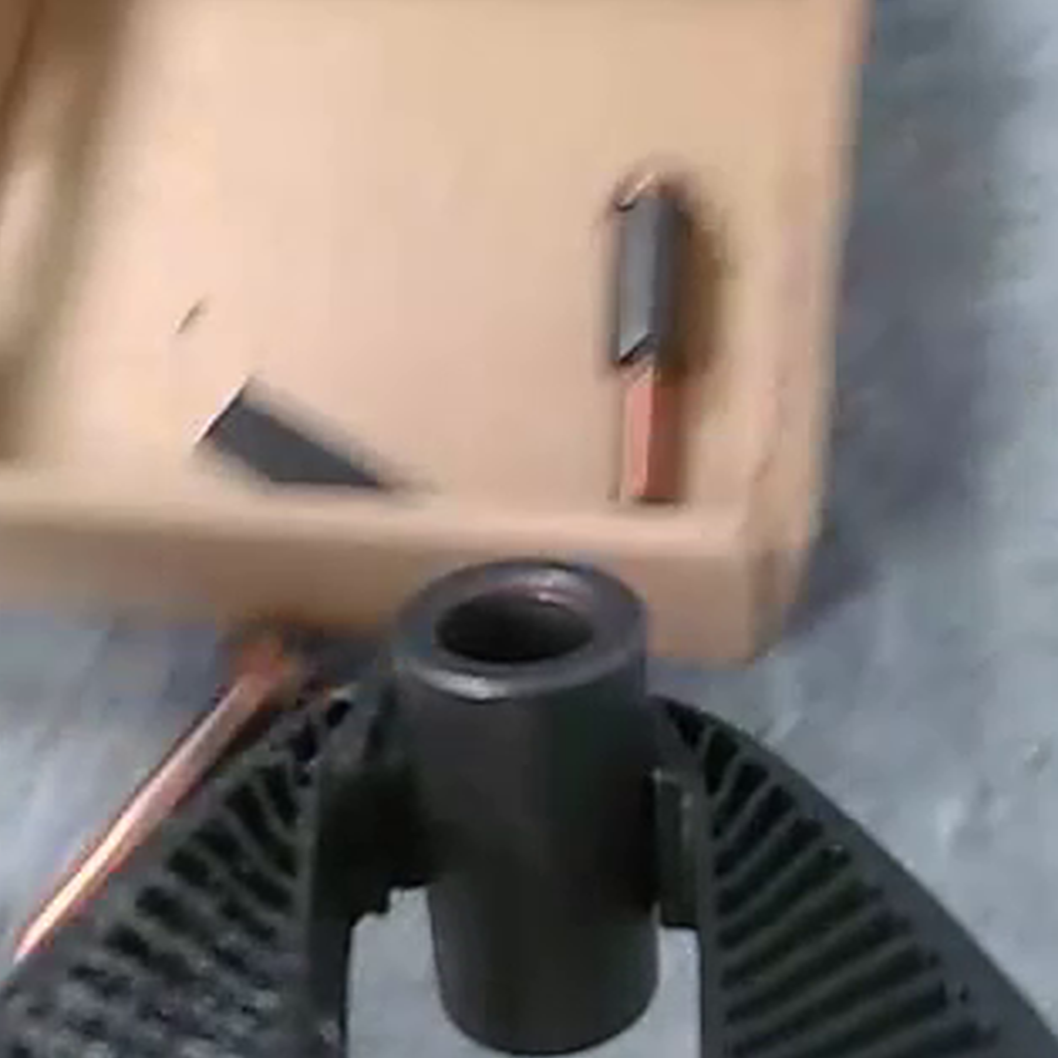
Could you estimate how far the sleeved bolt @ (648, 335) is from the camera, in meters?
0.290 m.
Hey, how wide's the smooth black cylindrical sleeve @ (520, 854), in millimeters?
19 mm.
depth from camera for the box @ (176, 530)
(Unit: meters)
0.241 m.
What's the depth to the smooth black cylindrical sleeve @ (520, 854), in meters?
0.122 m.
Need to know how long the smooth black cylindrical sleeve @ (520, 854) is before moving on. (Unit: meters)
0.043 m.
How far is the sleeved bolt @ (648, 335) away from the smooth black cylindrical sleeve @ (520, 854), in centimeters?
18.0 cm.
